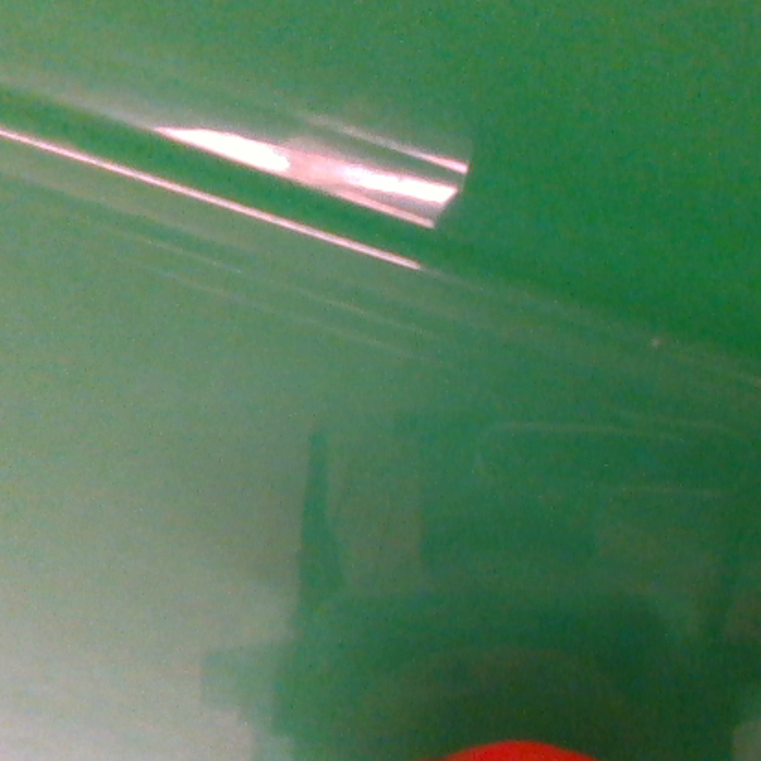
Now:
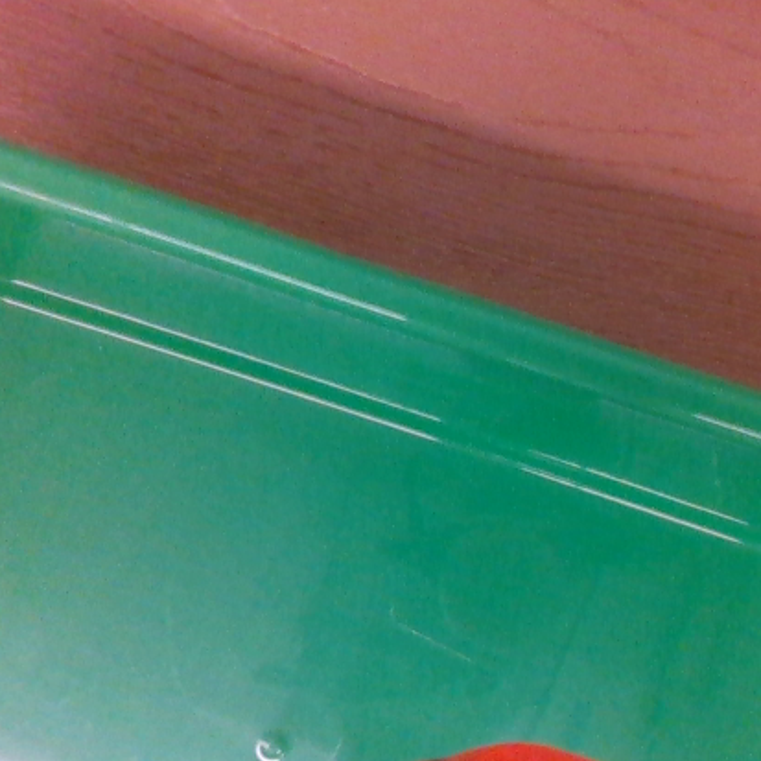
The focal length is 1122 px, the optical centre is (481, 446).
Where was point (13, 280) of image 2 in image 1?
out of view
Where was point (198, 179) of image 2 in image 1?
out of view
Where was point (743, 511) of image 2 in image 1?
out of view
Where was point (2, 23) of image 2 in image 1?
out of view
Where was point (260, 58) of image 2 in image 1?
out of view
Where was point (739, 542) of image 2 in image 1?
out of view
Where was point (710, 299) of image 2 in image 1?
out of view
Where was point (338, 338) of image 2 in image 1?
[215, 52]
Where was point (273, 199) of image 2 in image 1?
out of view
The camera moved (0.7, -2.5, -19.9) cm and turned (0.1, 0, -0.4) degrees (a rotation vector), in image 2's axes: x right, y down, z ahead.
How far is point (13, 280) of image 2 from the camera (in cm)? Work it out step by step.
Same point in image 1: out of view, so can't triangulate
Depth by eye: about 37.9 cm
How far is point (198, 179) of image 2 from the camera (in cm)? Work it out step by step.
Same point in image 1: out of view, so can't triangulate
Depth by eye: about 38.3 cm
